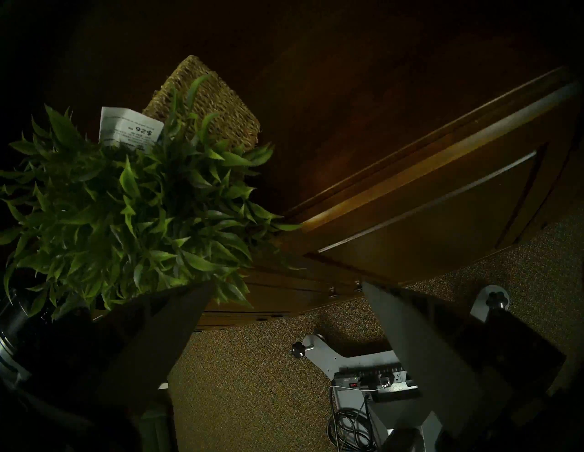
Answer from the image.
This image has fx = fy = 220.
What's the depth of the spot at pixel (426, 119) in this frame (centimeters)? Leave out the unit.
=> 15.9
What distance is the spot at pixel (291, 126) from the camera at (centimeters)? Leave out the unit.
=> 25.7
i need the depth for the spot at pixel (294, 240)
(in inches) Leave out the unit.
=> 9.3
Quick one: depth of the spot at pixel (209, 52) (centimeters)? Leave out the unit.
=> 30.7
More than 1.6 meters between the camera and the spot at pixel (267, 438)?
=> No
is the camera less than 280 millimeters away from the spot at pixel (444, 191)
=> Yes
